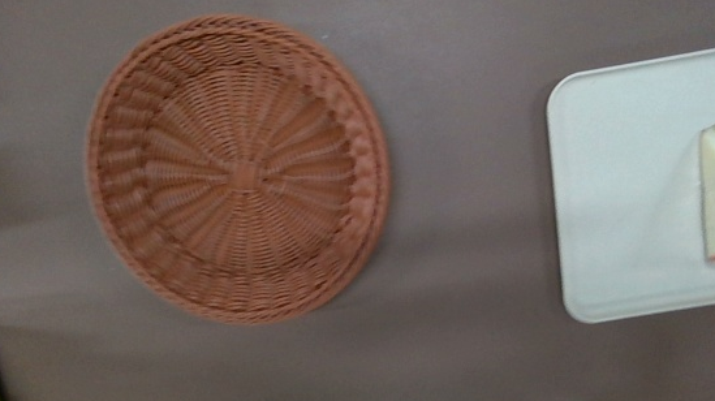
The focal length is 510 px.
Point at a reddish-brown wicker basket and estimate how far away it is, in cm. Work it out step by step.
Pixel: (240, 168)
Endpoints: (238, 17), (238, 322)
Apparent size = 322 - 17 = 305 px
Physical size ~ 29.0 cm
Depth = focal length * physical size / apparent size = 510 * 29.0 / 305 = 48.5 cm
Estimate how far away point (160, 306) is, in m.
0.576
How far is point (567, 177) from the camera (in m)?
0.529
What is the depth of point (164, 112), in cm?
50.9
